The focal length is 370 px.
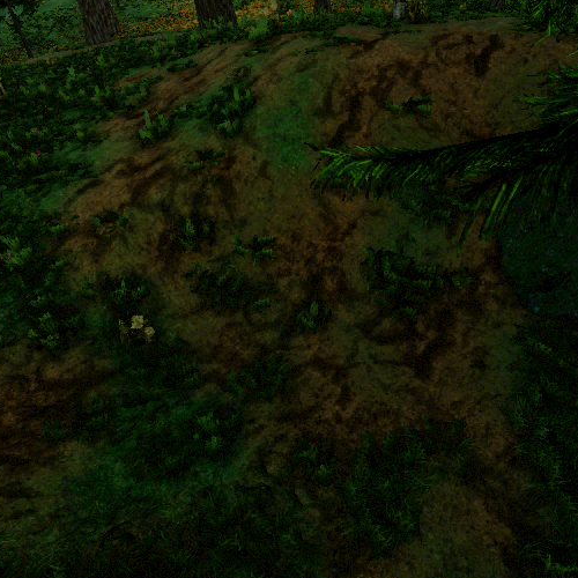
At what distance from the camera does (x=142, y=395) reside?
5199mm

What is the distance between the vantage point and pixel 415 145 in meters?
6.25

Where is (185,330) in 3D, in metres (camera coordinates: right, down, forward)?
(-1.64, 0.64, 6.13)

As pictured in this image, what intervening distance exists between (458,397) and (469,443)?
645 mm

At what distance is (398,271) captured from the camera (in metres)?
6.04

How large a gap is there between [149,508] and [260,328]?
2809 millimetres

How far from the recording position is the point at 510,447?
13.0 ft

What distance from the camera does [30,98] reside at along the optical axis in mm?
11398

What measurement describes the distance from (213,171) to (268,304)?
8.41ft

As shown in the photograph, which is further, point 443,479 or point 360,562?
point 443,479

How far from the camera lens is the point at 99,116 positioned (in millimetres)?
8844

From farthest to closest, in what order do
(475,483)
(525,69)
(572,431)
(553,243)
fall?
(525,69)
(553,243)
(572,431)
(475,483)

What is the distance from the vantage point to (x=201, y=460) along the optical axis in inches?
170

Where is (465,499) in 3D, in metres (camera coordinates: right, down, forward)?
(1.73, 2.05, 3.59)

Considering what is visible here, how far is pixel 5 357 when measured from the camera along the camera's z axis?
569 cm

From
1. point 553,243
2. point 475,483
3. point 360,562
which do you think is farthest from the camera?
point 553,243

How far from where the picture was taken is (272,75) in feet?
23.2

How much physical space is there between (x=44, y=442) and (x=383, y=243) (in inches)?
213

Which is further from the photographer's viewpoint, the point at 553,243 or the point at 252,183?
the point at 252,183

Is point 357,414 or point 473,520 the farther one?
point 357,414

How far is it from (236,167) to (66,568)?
218 inches

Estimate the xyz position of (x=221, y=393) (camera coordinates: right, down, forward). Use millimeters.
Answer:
(-891, 1397, 5160)

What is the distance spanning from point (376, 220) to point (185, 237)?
3305mm
